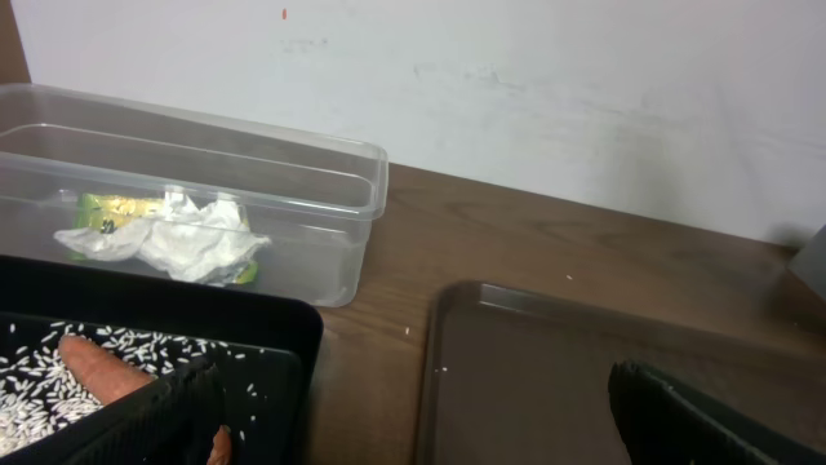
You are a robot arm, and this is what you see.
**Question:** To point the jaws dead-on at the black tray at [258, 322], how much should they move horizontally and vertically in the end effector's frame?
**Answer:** Aligning the claw with the black tray at [258, 322] in gripper coordinates takes 10.7 cm left and 10.7 cm down.

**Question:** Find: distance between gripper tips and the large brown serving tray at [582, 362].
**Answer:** About 29.4 cm from the large brown serving tray at [582, 362].

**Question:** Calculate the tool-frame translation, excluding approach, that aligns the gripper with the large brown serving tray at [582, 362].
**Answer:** In the gripper's frame, pointing the fingers straight at the large brown serving tray at [582, 362] calls for a shift of 13.8 cm right and 17.4 cm down.

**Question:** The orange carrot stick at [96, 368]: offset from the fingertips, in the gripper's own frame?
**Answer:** The TCP reaches the orange carrot stick at [96, 368] after a tool-frame translation of 17.9 cm left, 9.8 cm down and 10.4 cm forward.

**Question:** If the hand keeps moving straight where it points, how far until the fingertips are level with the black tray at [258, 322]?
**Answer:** 15.8 cm ahead.

